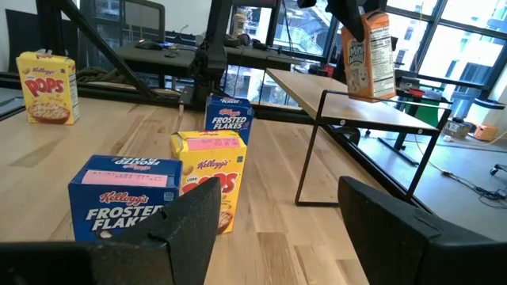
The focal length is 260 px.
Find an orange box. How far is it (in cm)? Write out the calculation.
Location: (368, 54)
Edge pixels: (343, 60), (392, 54)
Size in pixels = √((392 - 343)² + (60 - 54)²) = 49 px
Actual size ≈ 7.6 cm
Depth = focal length · actual size / size in pixels = 260 · 7.6 / 49 = 40.3 cm
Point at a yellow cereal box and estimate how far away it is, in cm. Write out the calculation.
Location: (46, 70)
Edge pixels: (45, 54), (50, 122)
Size in pixels = √((50 - 45)² + (122 - 54)²) = 68 px
Actual size ≈ 12.8 cm
Depth = focal length · actual size / size in pixels = 260 · 12.8 / 68 = 48.9 cm
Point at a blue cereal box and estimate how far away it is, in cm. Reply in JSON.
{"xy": [122, 186], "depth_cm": 17.8}
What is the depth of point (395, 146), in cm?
343.1
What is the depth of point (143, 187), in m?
0.18
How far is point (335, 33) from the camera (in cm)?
350.0
